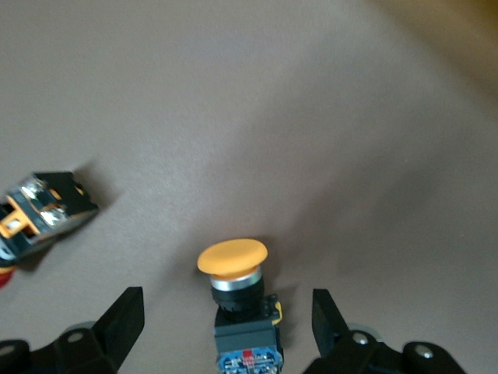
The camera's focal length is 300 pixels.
I need the width of the yellow-orange cap @ (236,257). Answer in mm. Just the number.
36
Tell me the distance from the viewpoint to the yellow-orange cap @ (236,257). Answer in mm. Just the number.
152
